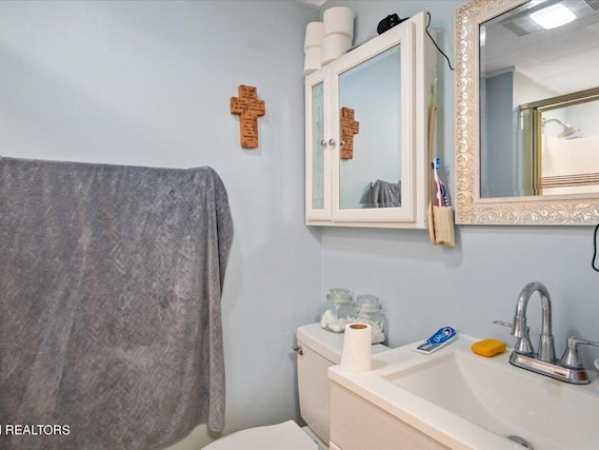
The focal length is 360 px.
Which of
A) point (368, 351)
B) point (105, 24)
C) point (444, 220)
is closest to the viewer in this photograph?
point (368, 351)

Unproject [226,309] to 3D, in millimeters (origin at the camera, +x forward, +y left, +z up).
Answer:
(1465, 290, -338)

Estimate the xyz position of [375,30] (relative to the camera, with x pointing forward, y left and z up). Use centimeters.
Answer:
(139, -29, 75)

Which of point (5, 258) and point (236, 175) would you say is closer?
point (5, 258)

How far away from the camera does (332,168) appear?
1424mm

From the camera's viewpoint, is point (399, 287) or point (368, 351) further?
point (399, 287)

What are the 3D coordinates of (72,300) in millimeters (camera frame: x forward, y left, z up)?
(1159, 710, -237)

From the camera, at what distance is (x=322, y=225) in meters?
1.52

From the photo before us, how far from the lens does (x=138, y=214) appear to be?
4.16ft

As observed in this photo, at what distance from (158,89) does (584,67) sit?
1295 millimetres

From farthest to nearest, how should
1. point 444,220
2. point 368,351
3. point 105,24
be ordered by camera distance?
point 105,24 → point 444,220 → point 368,351

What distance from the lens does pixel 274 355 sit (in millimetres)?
1569

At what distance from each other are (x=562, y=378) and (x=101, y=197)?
1.38 meters

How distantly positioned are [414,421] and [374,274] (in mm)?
752

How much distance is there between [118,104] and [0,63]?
0.32 meters

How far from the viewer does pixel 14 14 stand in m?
1.14

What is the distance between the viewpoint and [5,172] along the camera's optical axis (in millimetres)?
1097

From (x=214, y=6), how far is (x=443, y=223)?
1.19 meters

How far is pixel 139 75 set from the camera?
1307mm

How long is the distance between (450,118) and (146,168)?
1030 millimetres

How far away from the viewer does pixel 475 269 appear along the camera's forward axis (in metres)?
1.06

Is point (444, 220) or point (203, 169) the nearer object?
point (444, 220)

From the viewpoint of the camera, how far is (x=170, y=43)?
4.44 feet
